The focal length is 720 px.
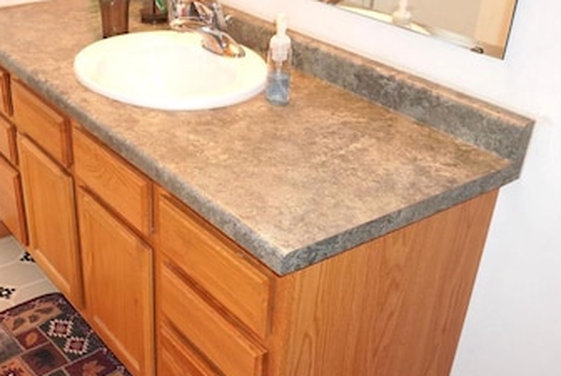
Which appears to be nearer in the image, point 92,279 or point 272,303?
point 272,303

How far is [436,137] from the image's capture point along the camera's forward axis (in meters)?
1.48

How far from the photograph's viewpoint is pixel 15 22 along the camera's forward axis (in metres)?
2.07

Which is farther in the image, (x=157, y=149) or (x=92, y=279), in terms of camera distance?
(x=92, y=279)

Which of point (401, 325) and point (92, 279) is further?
point (92, 279)

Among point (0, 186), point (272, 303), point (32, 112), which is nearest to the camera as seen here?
point (272, 303)

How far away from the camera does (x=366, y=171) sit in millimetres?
1348

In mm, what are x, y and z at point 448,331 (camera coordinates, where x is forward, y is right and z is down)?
(1596, 356, 310)

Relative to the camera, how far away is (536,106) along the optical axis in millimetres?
1383

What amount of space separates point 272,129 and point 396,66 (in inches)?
12.1

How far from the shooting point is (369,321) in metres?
1.36

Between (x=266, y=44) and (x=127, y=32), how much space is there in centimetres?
41

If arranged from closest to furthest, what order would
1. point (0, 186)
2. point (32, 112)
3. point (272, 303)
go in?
1. point (272, 303)
2. point (32, 112)
3. point (0, 186)

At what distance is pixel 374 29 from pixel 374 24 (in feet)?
0.03

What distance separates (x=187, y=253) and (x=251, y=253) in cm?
23

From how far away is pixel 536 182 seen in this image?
4.66ft

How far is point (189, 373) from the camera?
148cm

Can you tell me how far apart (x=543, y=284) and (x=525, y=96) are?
0.36 m

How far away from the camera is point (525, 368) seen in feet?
5.08

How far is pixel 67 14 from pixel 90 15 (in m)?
0.07

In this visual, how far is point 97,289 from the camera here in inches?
71.7

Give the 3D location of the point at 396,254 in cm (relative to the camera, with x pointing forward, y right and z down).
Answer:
(133, 20, 12)

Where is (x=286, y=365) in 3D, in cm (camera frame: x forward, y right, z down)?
(123, 1, 30)
